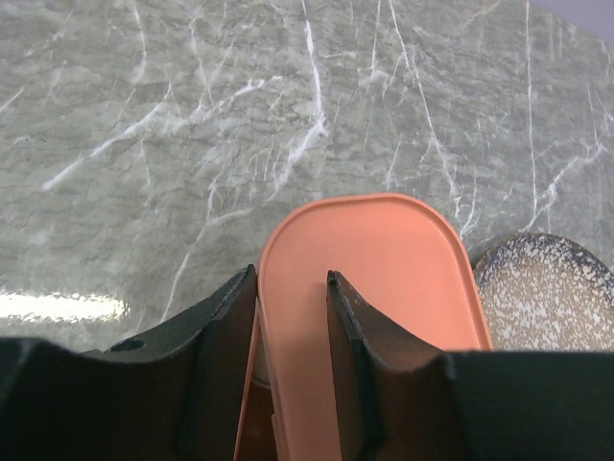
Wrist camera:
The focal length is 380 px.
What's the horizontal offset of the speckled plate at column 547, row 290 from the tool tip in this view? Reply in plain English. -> The left/right gap between the gripper fingers and the speckled plate measures 211 mm right.
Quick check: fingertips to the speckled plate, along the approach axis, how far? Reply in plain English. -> Along where the gripper points, the separation between its tips and the speckled plate is 85 mm.
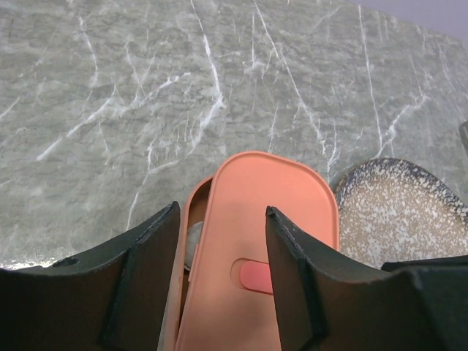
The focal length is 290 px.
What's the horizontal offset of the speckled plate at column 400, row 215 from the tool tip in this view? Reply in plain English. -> The left/right gap between the gripper fingers and the speckled plate at column 400, row 215 measures 201 mm right.
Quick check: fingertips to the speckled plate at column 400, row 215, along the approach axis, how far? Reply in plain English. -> Along where the gripper points, the separation between its tips and the speckled plate at column 400, row 215 is 99 mm.
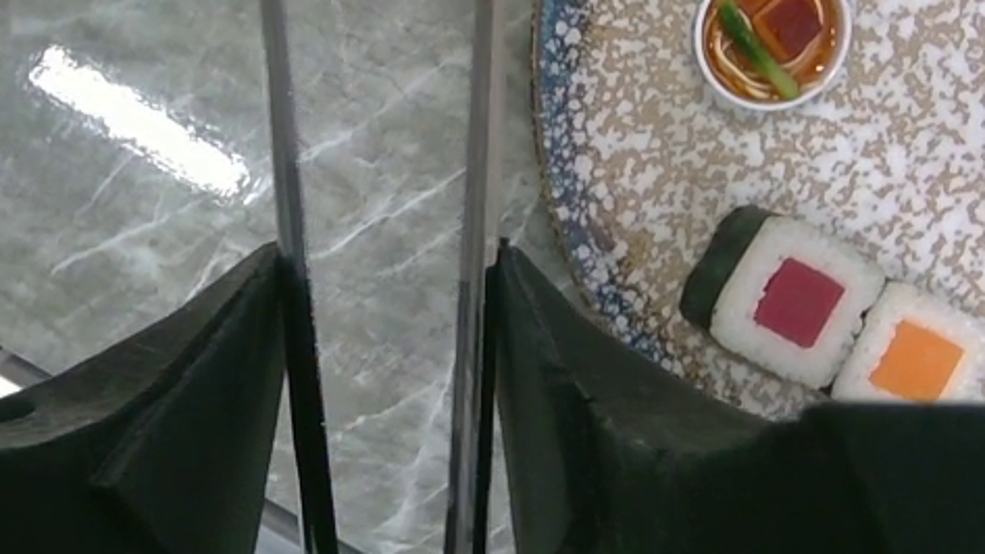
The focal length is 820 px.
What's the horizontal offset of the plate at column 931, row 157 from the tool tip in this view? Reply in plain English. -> The left/right gap between the gripper fingers and the plate at column 931, row 157 measures 162 mm right.
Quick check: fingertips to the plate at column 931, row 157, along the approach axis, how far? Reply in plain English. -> Along where the gripper points, the separation between its tips and the plate at column 931, row 157 is 81 mm.
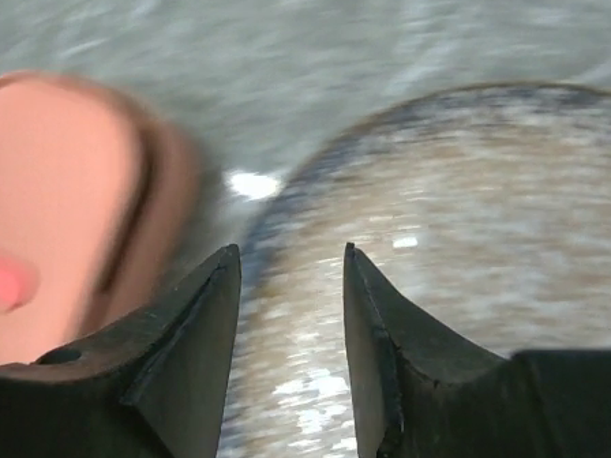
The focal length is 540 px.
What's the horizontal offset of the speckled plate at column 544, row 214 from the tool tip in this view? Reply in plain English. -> The left/right gap between the gripper fingers and the speckled plate measures 111 mm right.
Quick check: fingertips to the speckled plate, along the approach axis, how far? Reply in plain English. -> Along where the gripper points, the separation between its tips and the speckled plate is 66 mm.
